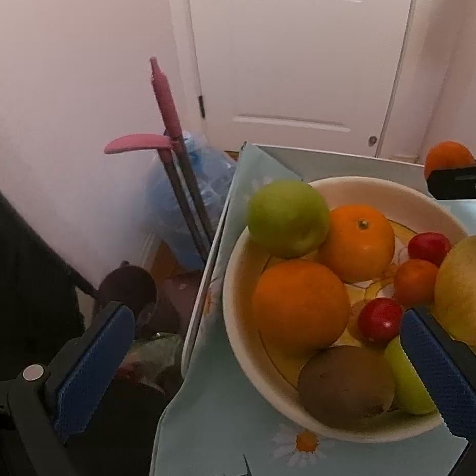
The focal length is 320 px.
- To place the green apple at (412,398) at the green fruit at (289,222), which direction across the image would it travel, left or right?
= left
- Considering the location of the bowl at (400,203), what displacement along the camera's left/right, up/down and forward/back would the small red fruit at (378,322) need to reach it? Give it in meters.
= right 0.042, up 0.078, forward 0.067
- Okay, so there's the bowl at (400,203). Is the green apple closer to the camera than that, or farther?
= closer
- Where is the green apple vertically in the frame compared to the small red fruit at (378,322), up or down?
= down
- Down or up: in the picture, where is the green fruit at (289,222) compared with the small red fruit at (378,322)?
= up
